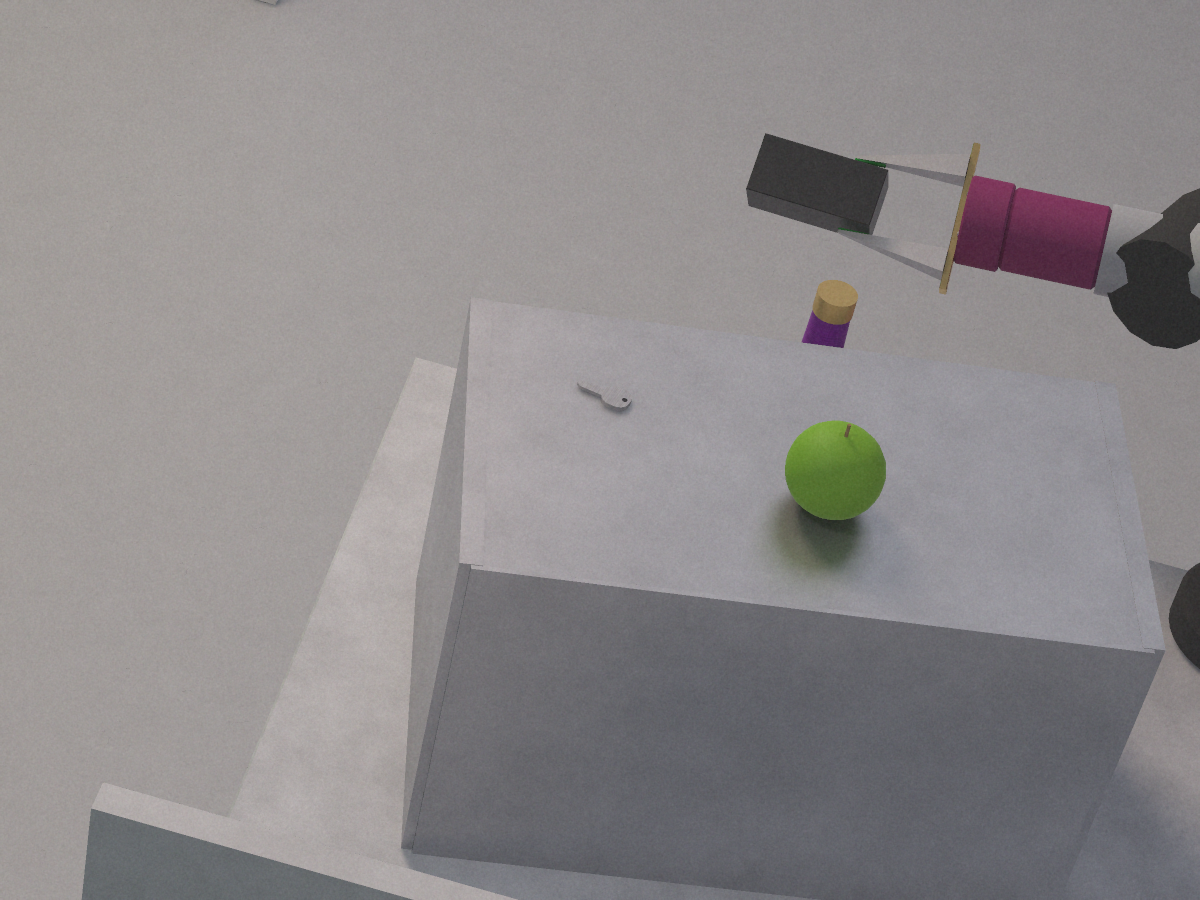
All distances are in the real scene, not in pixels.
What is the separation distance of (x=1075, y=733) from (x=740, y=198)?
7.036ft

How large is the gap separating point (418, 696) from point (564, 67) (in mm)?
2237

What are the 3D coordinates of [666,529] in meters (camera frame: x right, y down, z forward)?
(0.044, 0.052, 2.090)

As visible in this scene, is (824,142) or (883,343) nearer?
(883,343)

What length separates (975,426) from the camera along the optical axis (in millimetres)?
2224

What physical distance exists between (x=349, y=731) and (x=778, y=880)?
328mm

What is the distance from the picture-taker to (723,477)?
213.7 centimetres

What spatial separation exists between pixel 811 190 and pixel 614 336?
38.5 cm

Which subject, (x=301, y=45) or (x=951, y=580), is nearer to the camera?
(x=951, y=580)

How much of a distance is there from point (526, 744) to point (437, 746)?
0.198 feet

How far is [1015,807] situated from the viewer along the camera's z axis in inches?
86.09

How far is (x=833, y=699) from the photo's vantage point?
83.20 inches

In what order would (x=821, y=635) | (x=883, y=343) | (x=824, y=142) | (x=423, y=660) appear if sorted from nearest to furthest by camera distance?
(x=821, y=635), (x=423, y=660), (x=883, y=343), (x=824, y=142)

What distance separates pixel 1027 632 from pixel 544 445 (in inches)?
13.57

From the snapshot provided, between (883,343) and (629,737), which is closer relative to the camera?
(629,737)

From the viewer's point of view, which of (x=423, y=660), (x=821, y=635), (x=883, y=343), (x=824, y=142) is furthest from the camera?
(x=824, y=142)

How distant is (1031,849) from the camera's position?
7.272ft

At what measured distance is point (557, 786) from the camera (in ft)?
7.122

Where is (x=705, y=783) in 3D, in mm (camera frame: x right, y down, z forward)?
(72, 229, 2169)

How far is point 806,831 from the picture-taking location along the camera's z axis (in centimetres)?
220.3

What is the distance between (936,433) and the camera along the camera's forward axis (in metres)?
2.211

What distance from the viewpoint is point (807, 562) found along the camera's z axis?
209.0 cm

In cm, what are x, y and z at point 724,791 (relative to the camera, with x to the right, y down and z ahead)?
(8.6, 23.5, 217.5)
